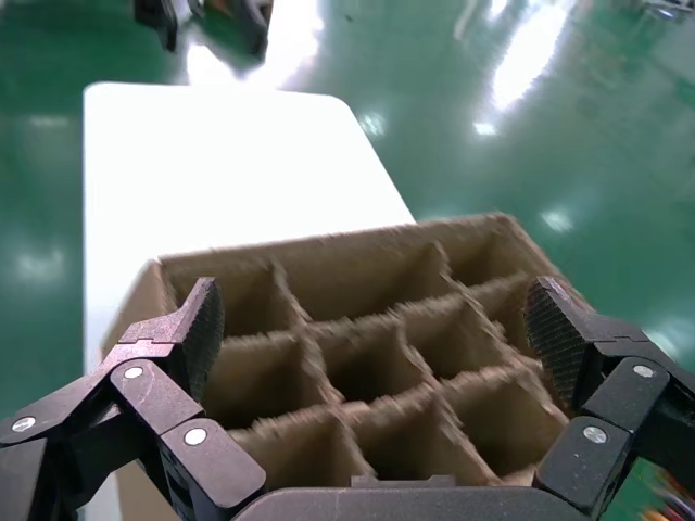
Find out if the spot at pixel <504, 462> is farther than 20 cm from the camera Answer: yes
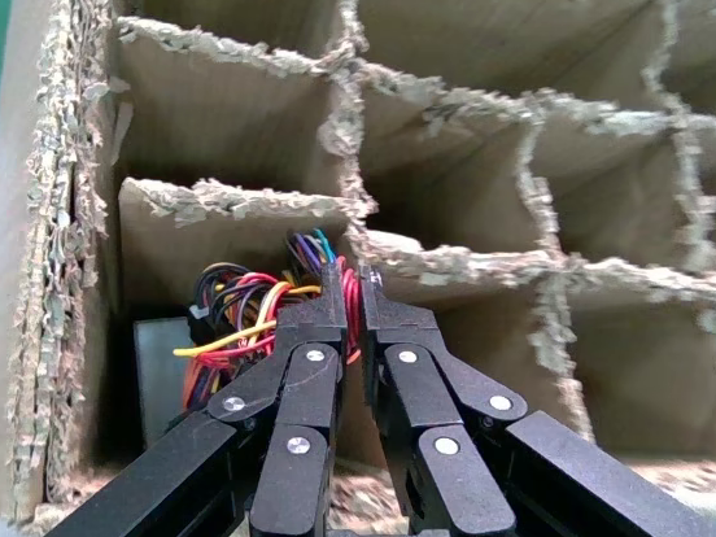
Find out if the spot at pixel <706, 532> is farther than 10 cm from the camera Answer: no
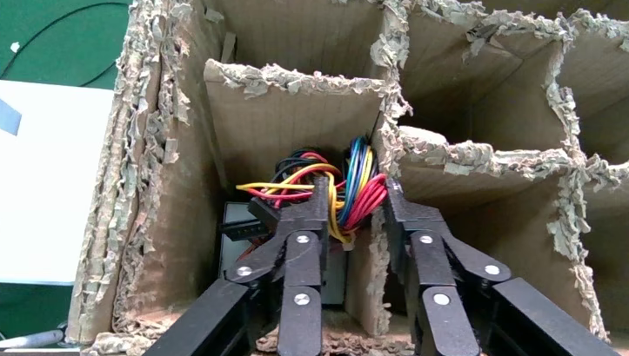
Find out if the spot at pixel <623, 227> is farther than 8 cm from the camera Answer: yes
